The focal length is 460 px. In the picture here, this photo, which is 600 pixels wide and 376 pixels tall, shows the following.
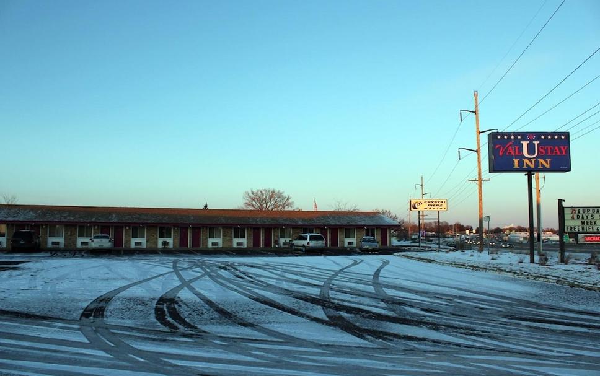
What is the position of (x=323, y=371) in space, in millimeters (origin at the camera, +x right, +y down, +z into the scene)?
(315, 2424, 6129)

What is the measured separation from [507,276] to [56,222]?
126ft

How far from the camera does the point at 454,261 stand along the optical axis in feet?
82.2

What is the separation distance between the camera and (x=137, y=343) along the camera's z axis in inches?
296

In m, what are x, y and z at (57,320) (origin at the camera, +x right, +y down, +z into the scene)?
(-4.84, 2.65, 9.27)

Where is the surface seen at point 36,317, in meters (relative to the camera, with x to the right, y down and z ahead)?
(-5.42, 2.67, 9.55)

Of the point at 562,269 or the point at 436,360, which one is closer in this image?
the point at 436,360

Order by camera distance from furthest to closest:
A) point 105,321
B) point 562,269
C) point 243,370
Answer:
point 562,269, point 105,321, point 243,370

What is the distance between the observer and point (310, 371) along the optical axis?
614 cm

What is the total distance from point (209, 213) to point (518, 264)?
34.2 m

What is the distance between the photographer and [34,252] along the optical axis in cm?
3675

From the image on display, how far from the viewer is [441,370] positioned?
6238mm

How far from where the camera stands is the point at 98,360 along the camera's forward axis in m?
6.48

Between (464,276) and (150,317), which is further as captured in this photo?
(464,276)

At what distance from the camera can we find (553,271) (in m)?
18.3

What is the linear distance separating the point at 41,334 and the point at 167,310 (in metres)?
2.86

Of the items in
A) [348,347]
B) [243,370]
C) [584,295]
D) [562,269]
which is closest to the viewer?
[243,370]

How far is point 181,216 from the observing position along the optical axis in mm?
46531

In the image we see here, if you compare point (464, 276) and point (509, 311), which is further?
point (464, 276)

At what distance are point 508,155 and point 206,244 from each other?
3117 centimetres

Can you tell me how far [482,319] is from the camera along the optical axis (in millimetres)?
9914

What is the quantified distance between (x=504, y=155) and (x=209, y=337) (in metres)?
20.3

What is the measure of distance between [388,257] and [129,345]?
2542cm
